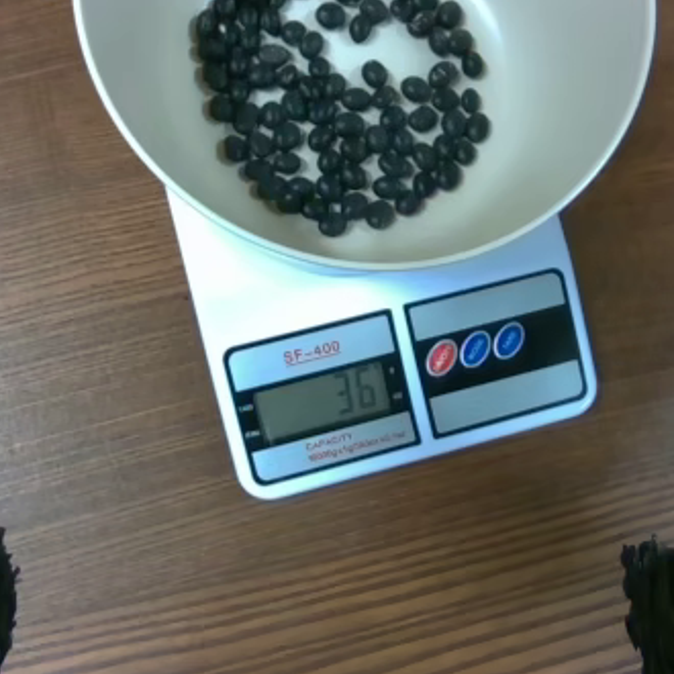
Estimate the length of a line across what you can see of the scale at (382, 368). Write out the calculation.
Physical span: about 14.9 cm
Edge pixels: (207, 349), (568, 261)
Span in the image = sqrt((568 - 207)^2 + (349 - 261)^2) = 372 px
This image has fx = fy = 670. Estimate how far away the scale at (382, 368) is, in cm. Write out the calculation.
Depth = focal length * physical span / span in the image = 670 * 14.9 / 372 = 26.8 cm
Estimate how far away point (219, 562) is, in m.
0.271
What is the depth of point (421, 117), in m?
0.248
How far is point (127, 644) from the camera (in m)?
0.265
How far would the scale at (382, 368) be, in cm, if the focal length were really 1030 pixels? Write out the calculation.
Depth = focal length * physical span / span in the image = 1030 * 14.9 / 372 = 41.3 cm
